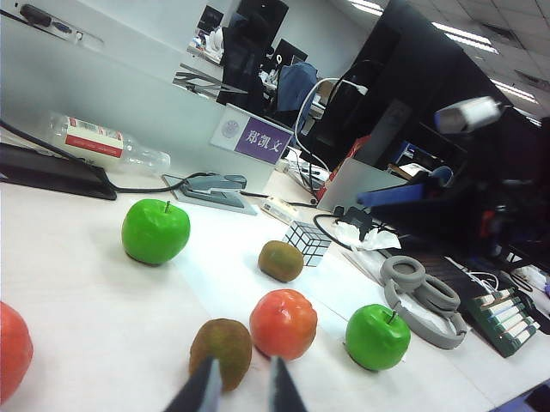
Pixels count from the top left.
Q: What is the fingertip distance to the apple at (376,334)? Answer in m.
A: 0.437 m in a straight line.
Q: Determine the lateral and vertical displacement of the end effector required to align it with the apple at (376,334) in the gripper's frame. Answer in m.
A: Move the gripper 0.126 m right and 0.301 m down.
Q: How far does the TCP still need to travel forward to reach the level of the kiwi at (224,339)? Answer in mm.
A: The kiwi at (224,339) is 191 mm ahead.
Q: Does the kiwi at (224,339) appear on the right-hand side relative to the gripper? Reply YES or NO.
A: NO.
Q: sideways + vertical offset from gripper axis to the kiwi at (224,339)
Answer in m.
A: Aligning the claw with the kiwi at (224,339) in the end effector's frame takes 0.046 m left and 0.203 m down.
